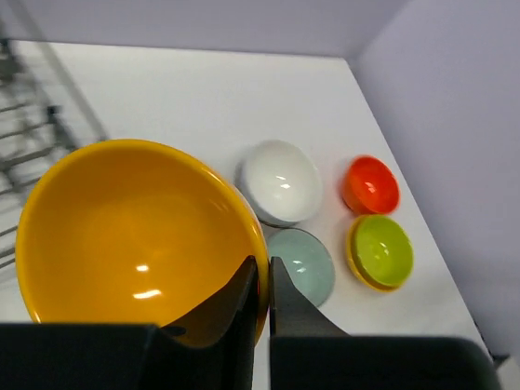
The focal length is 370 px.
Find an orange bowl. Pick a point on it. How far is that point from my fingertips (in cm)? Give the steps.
Where the fingertips would meet: at (264, 263), depth ~ 14.9 cm
Orange bowl: at (132, 236), depth ~ 17.2 cm
Forward = object depth - fingertip depth = 17.2 - 14.9 = 2.3 cm
Right of the fingertips ~ -6.3 cm
Down from the fingertips ~ -1.0 cm
Total distance = sqrt(forward**2 + right**2 + down**2) = sqrt(2.3**2 + (-6.3)**2 + (-1.0)**2) = 6.8 cm
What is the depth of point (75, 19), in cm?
46.5
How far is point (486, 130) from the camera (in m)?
0.649
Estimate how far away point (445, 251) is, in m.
0.766
